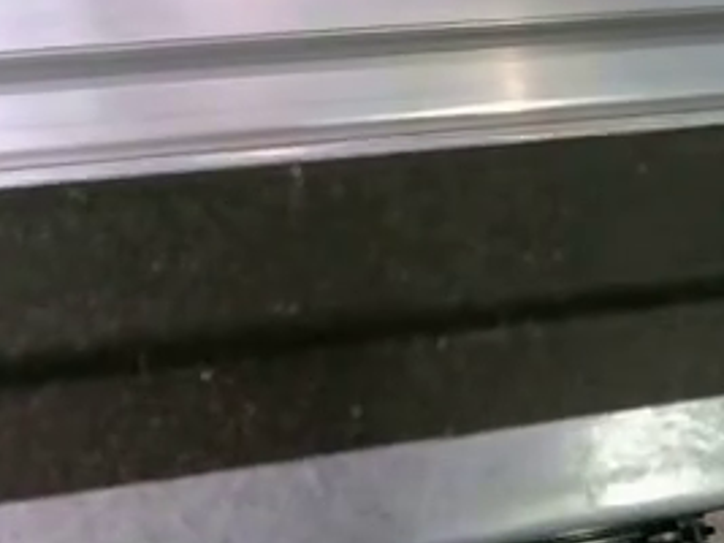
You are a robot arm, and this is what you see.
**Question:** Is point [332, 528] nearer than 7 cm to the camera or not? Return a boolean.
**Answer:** True

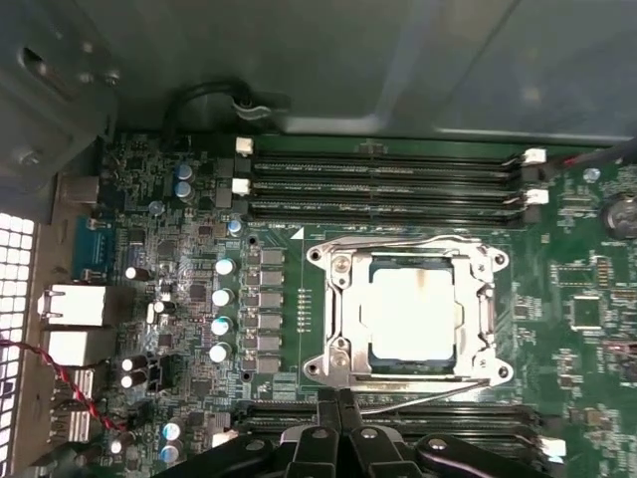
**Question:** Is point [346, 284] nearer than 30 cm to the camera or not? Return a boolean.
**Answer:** True

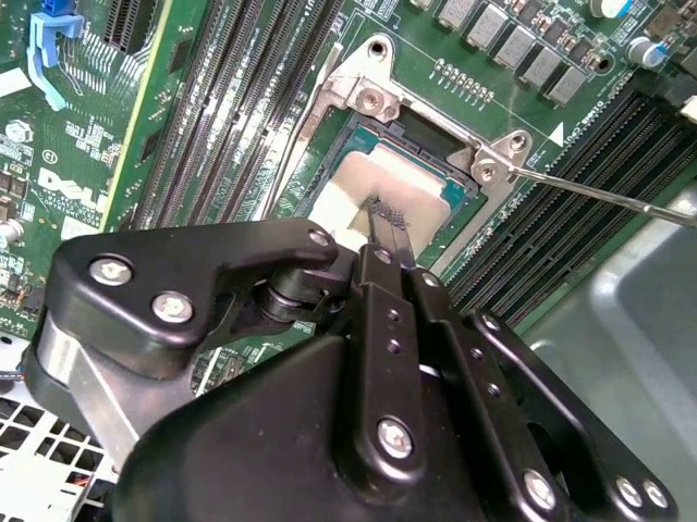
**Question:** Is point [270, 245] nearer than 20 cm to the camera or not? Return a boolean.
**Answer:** True

